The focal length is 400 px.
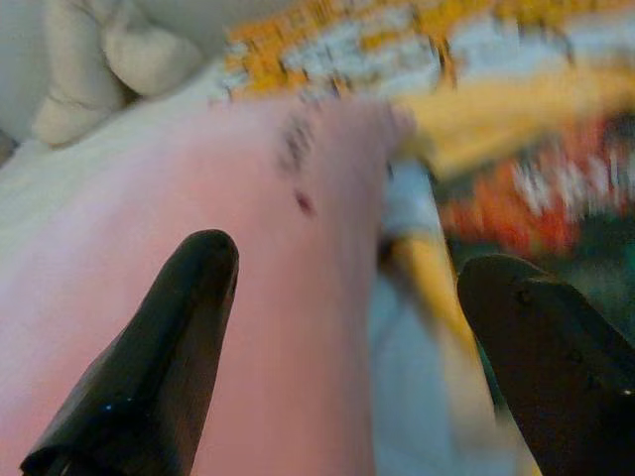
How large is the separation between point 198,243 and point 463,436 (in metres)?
0.159

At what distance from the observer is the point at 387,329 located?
243mm

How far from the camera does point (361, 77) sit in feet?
1.747

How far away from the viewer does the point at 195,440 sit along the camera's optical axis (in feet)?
0.240

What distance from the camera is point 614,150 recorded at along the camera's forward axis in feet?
0.771

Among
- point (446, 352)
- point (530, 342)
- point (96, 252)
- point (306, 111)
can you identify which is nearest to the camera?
point (530, 342)

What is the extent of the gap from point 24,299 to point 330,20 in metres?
0.813

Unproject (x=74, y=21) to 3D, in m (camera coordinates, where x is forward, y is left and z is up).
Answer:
(0.917, 0.550, 0.490)

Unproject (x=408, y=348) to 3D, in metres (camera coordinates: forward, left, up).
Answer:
(0.228, -0.052, -0.064)

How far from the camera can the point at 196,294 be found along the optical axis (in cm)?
7.4

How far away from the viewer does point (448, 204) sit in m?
0.271

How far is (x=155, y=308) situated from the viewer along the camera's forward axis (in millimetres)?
69

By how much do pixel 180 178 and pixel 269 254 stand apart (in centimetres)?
6.1

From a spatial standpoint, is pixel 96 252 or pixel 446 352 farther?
pixel 446 352

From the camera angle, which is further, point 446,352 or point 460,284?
point 446,352

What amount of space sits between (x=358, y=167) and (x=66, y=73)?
992mm

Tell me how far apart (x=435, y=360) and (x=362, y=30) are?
2.078ft

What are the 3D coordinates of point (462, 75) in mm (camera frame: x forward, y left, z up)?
(426, -156, 170)

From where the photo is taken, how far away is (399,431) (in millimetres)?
201

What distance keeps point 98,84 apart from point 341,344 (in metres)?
1.078

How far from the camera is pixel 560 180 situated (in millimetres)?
238

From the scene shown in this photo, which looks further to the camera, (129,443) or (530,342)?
(530,342)

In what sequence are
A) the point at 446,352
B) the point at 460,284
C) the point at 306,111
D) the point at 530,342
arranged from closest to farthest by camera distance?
the point at 530,342 < the point at 460,284 < the point at 446,352 < the point at 306,111
